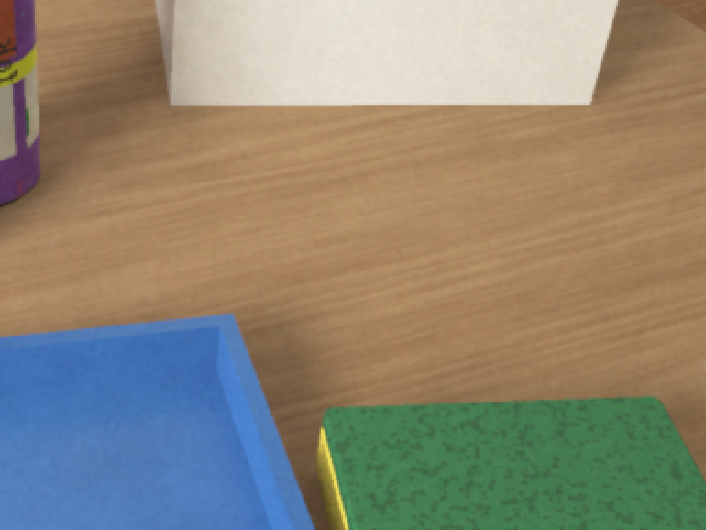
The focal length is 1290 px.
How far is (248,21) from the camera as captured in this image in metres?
0.576

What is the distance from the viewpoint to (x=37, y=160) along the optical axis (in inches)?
20.44

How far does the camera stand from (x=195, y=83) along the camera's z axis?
589mm

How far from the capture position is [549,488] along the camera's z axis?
389mm

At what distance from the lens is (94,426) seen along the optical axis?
0.417 m

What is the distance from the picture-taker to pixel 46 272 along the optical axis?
48.4 centimetres

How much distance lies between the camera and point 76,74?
60.7 centimetres
